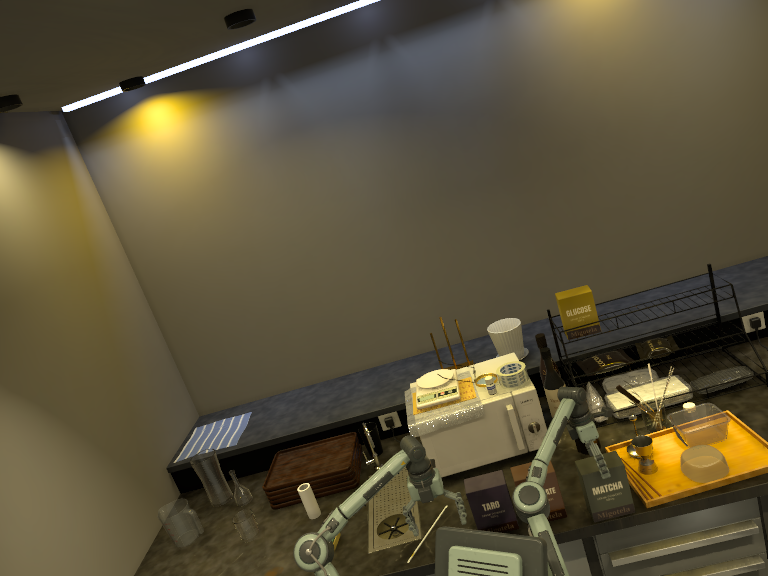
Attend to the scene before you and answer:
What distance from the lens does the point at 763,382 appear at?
2.187m

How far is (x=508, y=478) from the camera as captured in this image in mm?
2141

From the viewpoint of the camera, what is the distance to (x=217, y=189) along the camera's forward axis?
281.8cm

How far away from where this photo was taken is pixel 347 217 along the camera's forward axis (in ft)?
9.307

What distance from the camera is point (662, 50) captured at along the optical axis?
258.5cm

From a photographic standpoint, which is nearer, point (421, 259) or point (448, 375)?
point (448, 375)

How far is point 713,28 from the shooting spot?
2.554 m

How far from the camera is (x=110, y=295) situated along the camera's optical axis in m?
2.693

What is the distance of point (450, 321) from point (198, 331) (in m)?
1.238

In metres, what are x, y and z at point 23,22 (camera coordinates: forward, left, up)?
(1.390, 0.816, 0.601)

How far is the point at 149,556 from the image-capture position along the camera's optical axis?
2.386 meters

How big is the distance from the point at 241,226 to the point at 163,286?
1.632 feet

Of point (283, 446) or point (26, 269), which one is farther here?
point (283, 446)

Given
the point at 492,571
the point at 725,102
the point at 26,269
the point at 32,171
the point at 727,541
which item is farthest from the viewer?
the point at 725,102

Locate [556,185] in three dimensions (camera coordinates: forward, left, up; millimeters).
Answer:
(2763, -776, 461)

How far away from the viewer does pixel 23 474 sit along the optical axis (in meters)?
1.926

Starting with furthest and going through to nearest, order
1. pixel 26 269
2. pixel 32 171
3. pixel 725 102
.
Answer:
pixel 725 102, pixel 32 171, pixel 26 269

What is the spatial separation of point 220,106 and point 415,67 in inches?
34.32

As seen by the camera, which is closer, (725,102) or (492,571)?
(492,571)

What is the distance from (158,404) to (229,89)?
4.768ft

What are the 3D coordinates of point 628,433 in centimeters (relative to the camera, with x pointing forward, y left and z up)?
(216.6, -86.2, -51.3)

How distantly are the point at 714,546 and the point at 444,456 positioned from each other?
88.5 cm

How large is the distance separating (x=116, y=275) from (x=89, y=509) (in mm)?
1056
